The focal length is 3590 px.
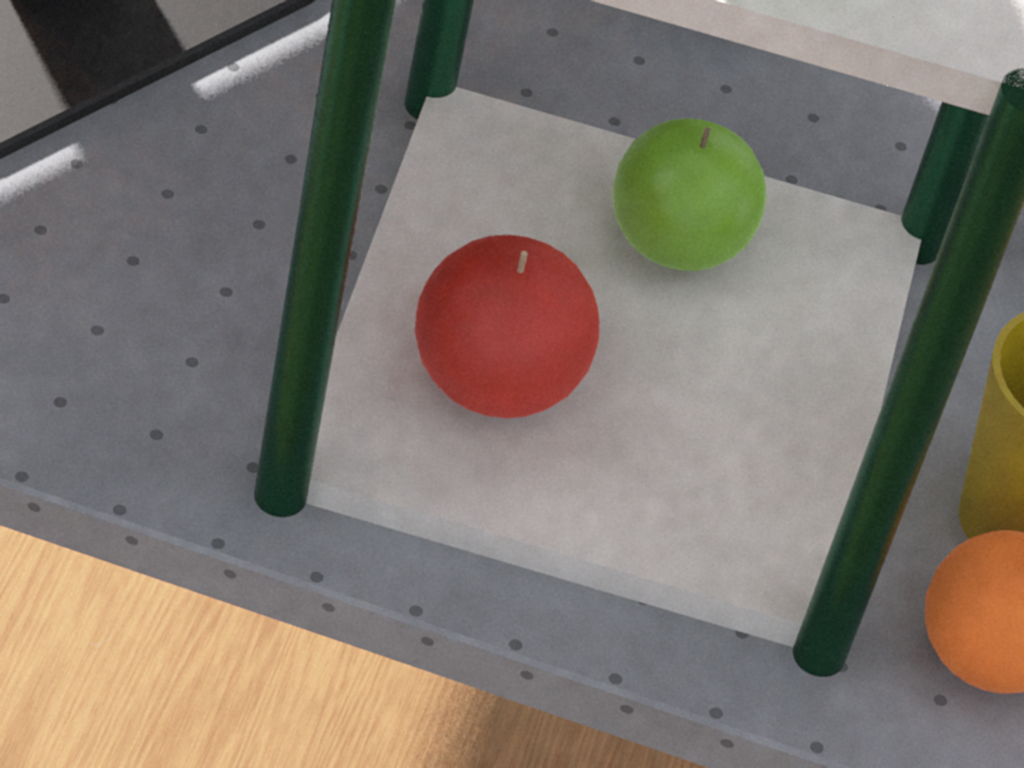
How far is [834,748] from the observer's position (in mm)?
1381

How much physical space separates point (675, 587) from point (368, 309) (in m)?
0.177

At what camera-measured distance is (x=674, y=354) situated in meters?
1.475

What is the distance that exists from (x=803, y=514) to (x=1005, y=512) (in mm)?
80

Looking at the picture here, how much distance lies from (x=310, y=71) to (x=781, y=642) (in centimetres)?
34.5

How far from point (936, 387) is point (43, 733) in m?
1.045

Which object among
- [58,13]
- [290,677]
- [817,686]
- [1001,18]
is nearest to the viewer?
[1001,18]

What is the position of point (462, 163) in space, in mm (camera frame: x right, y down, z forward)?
(-21, -94, 1525)

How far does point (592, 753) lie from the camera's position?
7.355 feet

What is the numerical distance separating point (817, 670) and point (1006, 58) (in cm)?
31.8

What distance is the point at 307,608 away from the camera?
1402 millimetres

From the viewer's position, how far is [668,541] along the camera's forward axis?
141.3 cm

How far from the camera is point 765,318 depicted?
58.87 inches

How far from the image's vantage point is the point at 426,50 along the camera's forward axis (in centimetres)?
152.7

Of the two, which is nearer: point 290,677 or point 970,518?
point 970,518

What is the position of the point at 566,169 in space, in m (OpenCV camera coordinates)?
(0.023, -0.092, 1.532)

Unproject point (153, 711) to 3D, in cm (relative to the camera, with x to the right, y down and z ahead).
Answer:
(-22.1, 20.2, 221.2)

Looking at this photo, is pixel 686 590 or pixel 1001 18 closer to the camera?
pixel 1001 18

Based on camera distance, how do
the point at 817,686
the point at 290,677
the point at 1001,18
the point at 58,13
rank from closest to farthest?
the point at 1001,18, the point at 817,686, the point at 58,13, the point at 290,677

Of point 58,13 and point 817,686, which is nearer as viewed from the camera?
point 817,686

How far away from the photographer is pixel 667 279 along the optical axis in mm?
1501

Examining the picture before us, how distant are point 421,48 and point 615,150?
0.094 meters

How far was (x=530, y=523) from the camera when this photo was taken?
1.408m
